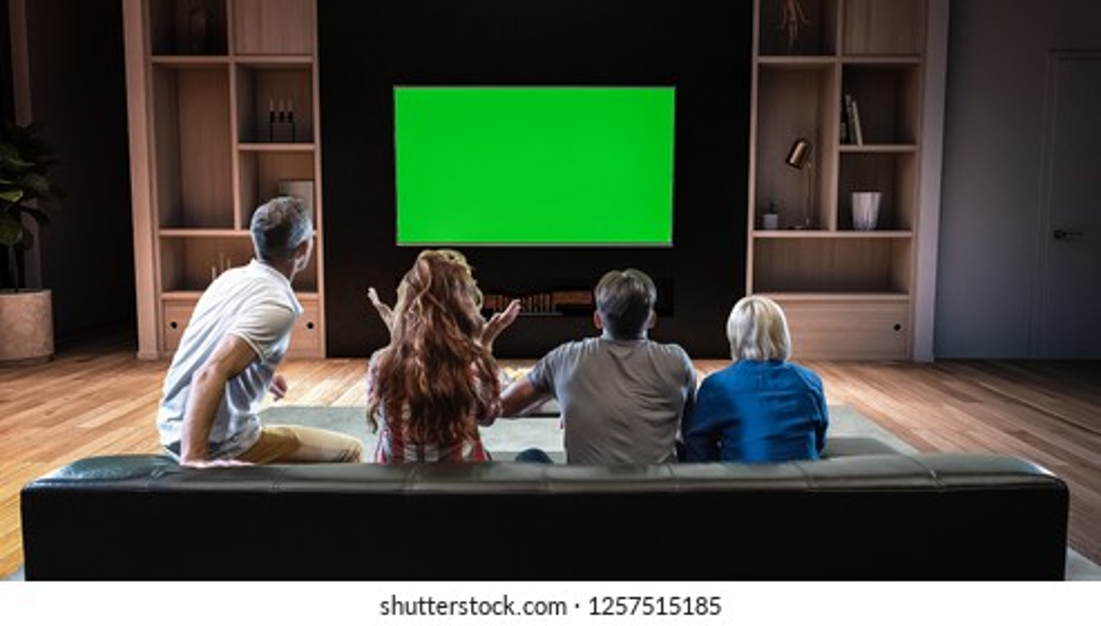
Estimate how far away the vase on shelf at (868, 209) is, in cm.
642.0
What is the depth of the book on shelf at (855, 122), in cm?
639.5
